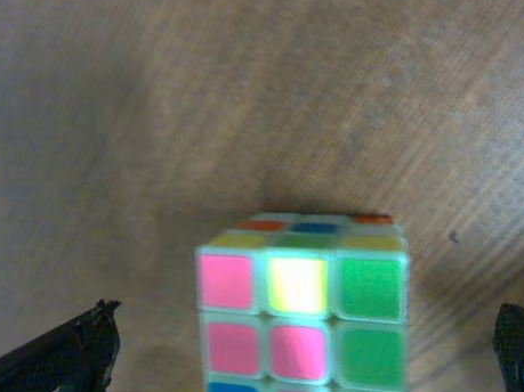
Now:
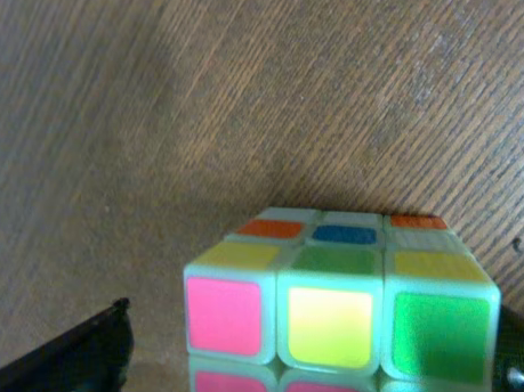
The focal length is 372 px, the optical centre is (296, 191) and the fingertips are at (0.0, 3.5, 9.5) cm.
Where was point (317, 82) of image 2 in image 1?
[297, 115]
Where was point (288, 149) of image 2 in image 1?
[276, 167]
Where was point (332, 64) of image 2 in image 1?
[308, 101]
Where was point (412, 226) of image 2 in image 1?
[370, 222]
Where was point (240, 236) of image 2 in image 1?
[238, 230]
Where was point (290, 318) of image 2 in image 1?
[272, 280]
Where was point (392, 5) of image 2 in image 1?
[351, 57]
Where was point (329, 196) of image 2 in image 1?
[309, 203]
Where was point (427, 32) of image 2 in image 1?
[379, 77]
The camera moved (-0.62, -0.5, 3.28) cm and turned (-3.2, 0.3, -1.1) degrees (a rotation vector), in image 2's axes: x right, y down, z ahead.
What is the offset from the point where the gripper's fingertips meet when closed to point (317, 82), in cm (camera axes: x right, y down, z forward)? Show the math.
Same point in image 1: (297, 115)
Lens distortion: small
Corrected for the turn = (297, 115) rotated by (3.2, -0.3, 1.1) degrees = (297, 93)
Shift in x = 297 - 317 = -20 px
Pixels from centre = 297 - 296 = 1 px
Depth = (focal length × move right - pixels from centre × move ahead) / shift = (372 × (-0.62) - 1 × 3.28) / (-20) = (-230.64 - 3.28) / (-20) = -233.92 / (-20) = 11.7 cm
Right of the camera = (x - centre x) × depth / focal length = (317 - 296) × 11.7 / 372 = 0.7 cm
Down from the camera = (y - centre y) × depth / focal length = (82 - 191) × 11.7 / 372 = -3.4 cm
Offset = (right, down, depth) - fingertips = (0.7, -3.4, 11.7) - (0.0, 3.5, 9.5) = (0.7, -6.9, 2.2) cm
Would the fingertips close on that exact spot? no
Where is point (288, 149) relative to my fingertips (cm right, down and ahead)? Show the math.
Same point in image 1: (276, 167)
Lens distortion: small
Corrected for the turn = (276, 167) rotated by (3.2, -0.3, 1.1) degrees = (275, 146)
Shift in x = 275 - 288 = -13 px
Pixels from centre = 275 - 296 = -21 px
Depth = (focal length × move right - pixels from centre × move ahead) / shift = (372 × (-0.62) - (-21) × 3.28) / (-13) = (-230.64 - (-68.88)) / (-13) = -161.76 / (-13) = 12.4 cm
Right of the camera = (x - centre x) × depth / focal length = (288 - 296) × 12.4 / 372 = -0.3 cm
Down from the camera = (y - centre y) × depth / focal length = (149 - 191) × 12.4 / 372 = -1.4 cm
Offset = (right, down, depth) - fingertips = (-0.3, -1.4, 12.4) - (0.0, 3.5, 9.5) = (-0.3, -4.9, 2.9) cm
Would the fingertips close on that exact spot? no
